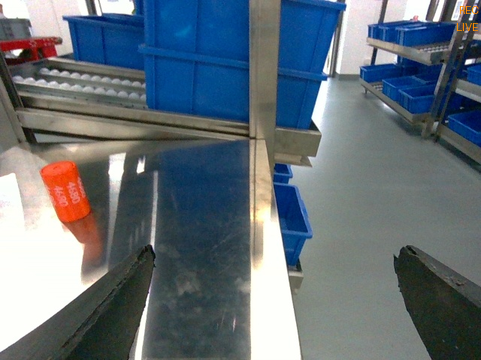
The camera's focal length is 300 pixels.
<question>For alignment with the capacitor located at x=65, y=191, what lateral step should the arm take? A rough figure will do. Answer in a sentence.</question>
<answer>The sideways correction needed to align the end effector with the capacitor located at x=65, y=191 is 28 cm to the left.</answer>
